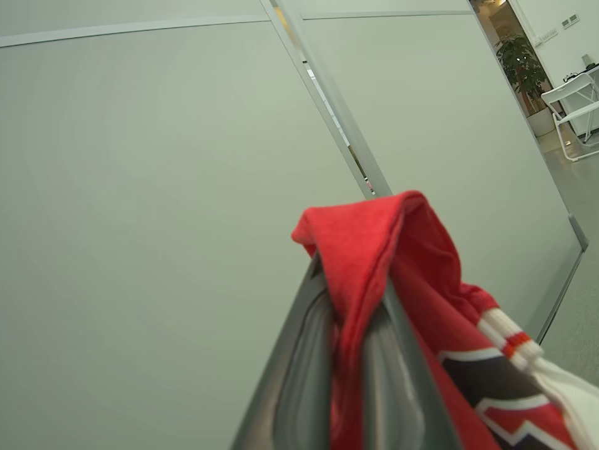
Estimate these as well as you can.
[request] Between the white folding chair at <585, 112> and the potted plant at <523, 65>, how much farther out is the latter, in mm?
[reply] 734
[request] Is the spot at <37, 304> set back farther from the camera than the spot at <458, 90>?
[reply] no
[request] I'm trying to tell which is farther from the camera, the spot at <568, 59> or the spot at <515, 227>.
[reply] spot at <568, 59>
[request] How far off is the spot at <593, 93> from whoever took this picture, in mm?
[reply] 2458
[request] Does the spot at <169, 29> appear deeper in the image than the spot at <483, 99>?
[reply] no
